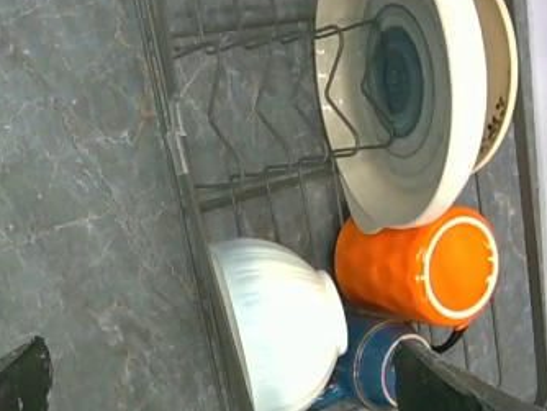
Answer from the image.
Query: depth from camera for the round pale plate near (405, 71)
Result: 40.3 centimetres
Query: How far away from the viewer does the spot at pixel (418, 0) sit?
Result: 37.2 centimetres
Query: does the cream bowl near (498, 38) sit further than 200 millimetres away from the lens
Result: yes
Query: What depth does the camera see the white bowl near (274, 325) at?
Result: 34.1 centimetres
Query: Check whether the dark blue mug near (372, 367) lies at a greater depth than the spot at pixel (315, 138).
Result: no
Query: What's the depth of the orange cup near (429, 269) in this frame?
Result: 42.5 centimetres
